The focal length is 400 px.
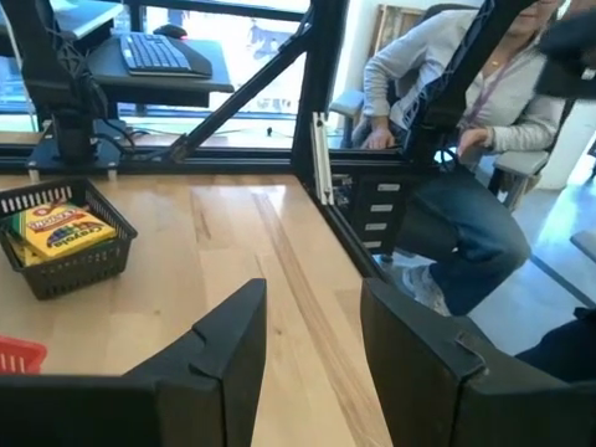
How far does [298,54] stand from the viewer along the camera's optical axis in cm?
61.2

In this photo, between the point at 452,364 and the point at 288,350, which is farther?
the point at 288,350

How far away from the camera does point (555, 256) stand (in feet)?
7.474

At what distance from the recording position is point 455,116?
2.409ft

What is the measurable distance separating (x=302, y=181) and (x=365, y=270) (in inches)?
9.68

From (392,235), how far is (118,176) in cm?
53.2

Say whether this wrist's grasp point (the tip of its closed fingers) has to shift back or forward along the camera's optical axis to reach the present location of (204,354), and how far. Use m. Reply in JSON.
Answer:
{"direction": "back", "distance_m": 0.046}

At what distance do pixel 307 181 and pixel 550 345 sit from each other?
59.7 cm

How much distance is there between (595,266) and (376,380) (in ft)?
8.807

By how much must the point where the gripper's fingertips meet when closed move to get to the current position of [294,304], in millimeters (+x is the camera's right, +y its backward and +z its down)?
(-8, -318, 66)

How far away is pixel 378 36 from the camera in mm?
2847

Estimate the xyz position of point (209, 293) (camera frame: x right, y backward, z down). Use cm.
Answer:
(-9.5, -42.1, 7.4)

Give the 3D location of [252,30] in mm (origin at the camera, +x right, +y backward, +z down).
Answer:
(-351, -3061, -1477)

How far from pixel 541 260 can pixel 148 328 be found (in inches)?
93.09

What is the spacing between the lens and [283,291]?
443 millimetres

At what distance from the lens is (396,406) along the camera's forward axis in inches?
3.25

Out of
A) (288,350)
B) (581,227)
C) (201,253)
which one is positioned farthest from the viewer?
(581,227)

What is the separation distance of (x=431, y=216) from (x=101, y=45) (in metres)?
0.931

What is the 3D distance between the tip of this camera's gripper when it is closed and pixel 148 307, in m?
0.324

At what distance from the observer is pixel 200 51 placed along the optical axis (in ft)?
3.693

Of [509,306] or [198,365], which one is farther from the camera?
[509,306]

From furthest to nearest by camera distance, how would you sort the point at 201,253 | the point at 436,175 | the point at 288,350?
the point at 436,175, the point at 201,253, the point at 288,350

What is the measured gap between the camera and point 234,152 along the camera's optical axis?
705 mm

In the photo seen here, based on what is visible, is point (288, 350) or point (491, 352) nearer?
point (491, 352)

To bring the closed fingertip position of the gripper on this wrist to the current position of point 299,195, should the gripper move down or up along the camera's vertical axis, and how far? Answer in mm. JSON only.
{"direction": "up", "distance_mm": 65}

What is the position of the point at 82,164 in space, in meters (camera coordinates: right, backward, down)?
(-0.318, -0.573, -0.087)

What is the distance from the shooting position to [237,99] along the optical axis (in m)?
0.620
